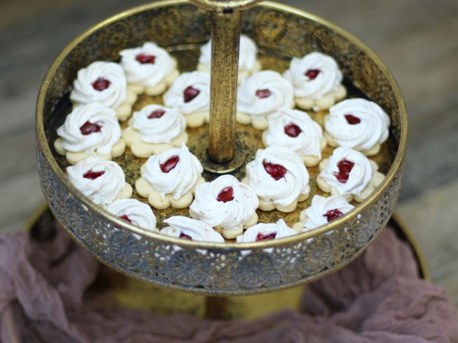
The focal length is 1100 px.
Looking at this photo, what's the depth of the white meringue rosette at column 90, row 134 in mm? Roughly is fine. Tell me briefly.
It's 705 millimeters away.

Need depth of the meringue swirl at column 226, row 207 from the camera. (Unit: mm) Roughly is fine. Tell me briefly.
It's 655 millimeters away.

Find the depth of the gold center pole. (Unit: mm) Roughly is fine. Tell me briefly.
I'd estimate 666 millimeters.

What's the straight distance from point column 447, row 113 over to the gold center pole at column 224, row 83 in mm? Roughly is fine. Tell me briefly.
Approximately 408 millimeters.

Work out which of point column 35, row 74 and point column 203, row 219 is closer to the camera. Tell me briefly.
Point column 203, row 219.

